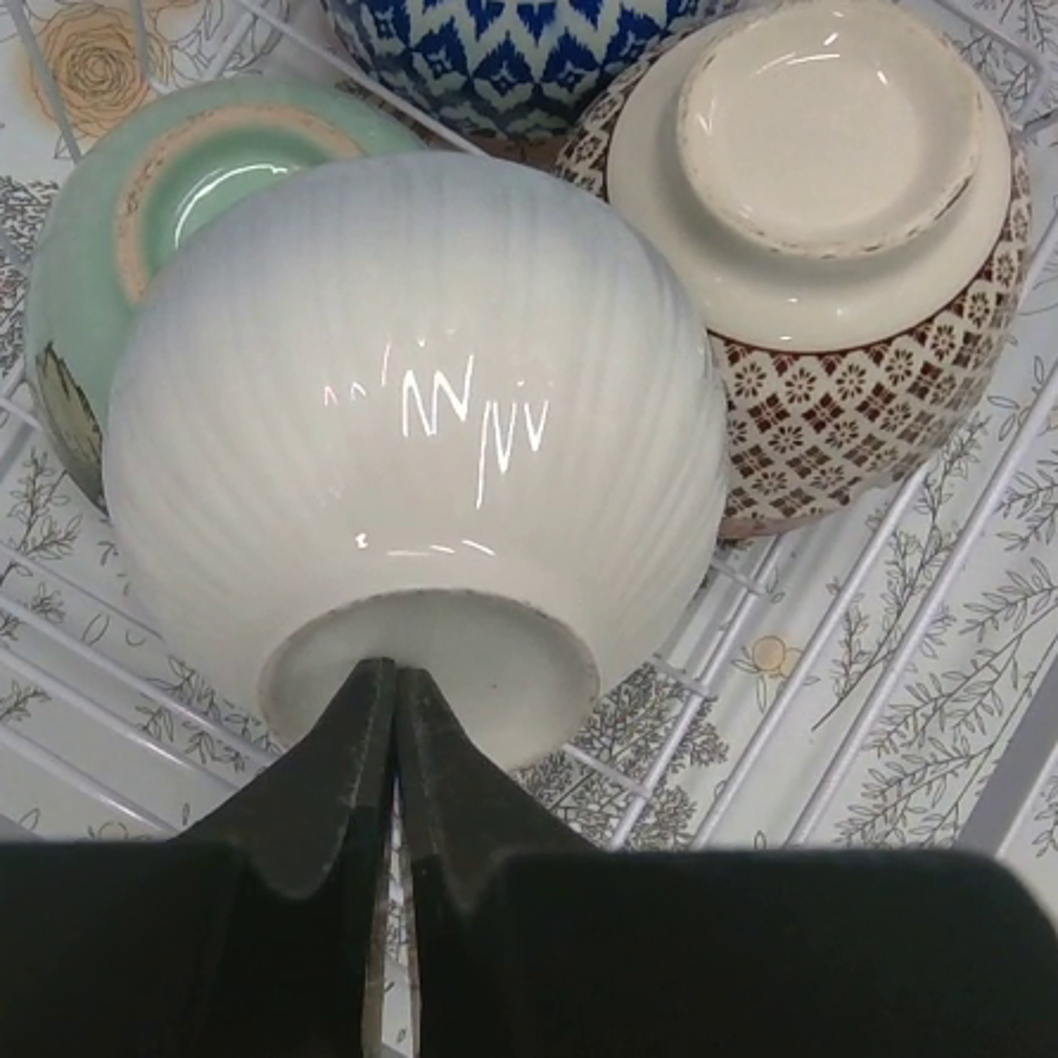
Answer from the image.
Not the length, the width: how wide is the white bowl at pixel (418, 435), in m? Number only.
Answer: 0.095
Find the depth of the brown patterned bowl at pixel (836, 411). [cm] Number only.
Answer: 17.3
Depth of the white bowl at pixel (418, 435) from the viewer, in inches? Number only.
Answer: 4.8
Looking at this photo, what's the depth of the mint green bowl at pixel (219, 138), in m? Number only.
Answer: 0.175
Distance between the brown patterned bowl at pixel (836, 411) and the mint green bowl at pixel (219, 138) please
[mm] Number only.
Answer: 127
